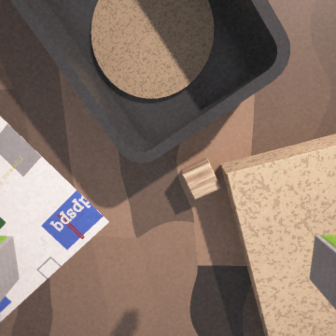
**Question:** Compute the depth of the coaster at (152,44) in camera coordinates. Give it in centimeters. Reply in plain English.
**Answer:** Along the camera's viewing axis, the coaster at (152,44) is 18.9 cm out.

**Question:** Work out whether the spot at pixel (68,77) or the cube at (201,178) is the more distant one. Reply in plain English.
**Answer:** Between the spot at pixel (68,77) and the cube at (201,178), the one lying at greater depth is the cube at (201,178).

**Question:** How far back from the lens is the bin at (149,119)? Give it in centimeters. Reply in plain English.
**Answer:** The range from the camera to the bin at (149,119) is 20.6 cm.

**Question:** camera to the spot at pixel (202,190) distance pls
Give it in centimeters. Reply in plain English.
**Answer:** Relative to the camera, the spot at pixel (202,190) sits at a depth of 19.7 cm.

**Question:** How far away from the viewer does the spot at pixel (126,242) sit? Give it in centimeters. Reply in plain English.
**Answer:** The distance between the lens and the spot at pixel (126,242) is 23.6 cm.

